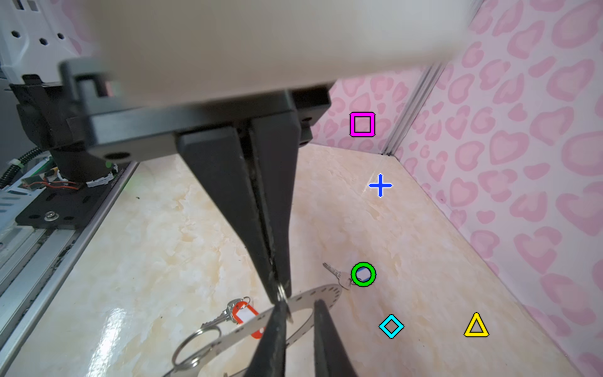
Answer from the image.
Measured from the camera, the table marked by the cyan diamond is 30.1 cm away.
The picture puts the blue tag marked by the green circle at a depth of 34.9 cm.
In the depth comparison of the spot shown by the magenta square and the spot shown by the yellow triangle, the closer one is the spot shown by the yellow triangle.
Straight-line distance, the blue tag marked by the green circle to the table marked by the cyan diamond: 7.6 cm.
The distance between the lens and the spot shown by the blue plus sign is 57.3 cm.
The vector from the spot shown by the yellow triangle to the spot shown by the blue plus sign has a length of 32.4 cm.
